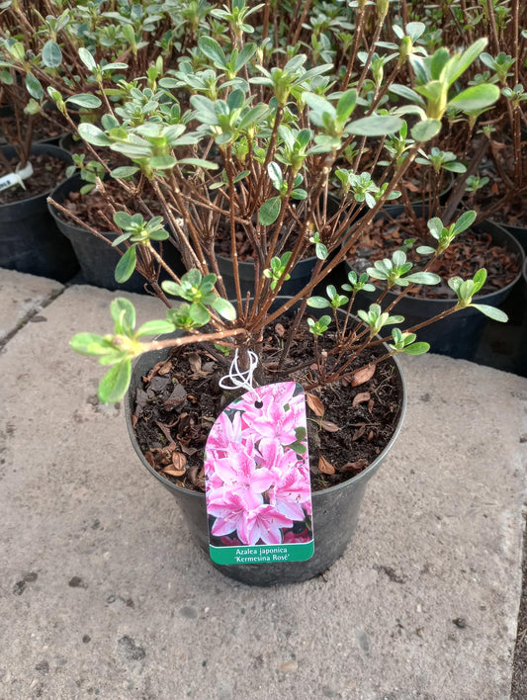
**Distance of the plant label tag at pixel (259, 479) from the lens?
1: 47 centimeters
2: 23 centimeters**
1

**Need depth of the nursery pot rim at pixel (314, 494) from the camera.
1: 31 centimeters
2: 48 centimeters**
2

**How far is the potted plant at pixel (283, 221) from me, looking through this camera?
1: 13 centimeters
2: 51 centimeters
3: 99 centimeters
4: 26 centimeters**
2

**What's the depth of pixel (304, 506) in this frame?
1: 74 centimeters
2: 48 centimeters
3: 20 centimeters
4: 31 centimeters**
2

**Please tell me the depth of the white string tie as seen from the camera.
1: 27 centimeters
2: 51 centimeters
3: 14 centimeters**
2

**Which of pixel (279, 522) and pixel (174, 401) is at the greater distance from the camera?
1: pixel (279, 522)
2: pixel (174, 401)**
2

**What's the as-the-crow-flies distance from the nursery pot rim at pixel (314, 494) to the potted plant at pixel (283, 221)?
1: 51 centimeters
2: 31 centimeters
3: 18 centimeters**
3

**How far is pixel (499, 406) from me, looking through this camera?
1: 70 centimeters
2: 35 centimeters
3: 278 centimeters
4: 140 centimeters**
1

